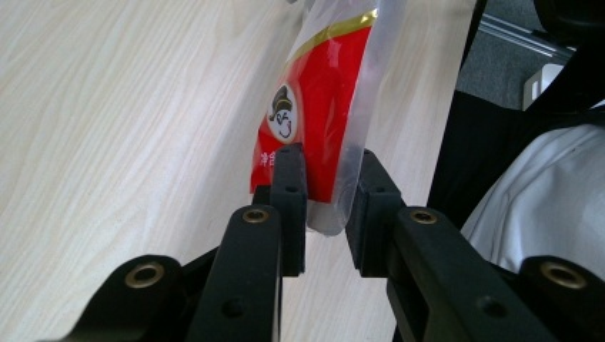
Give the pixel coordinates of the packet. x=321, y=107
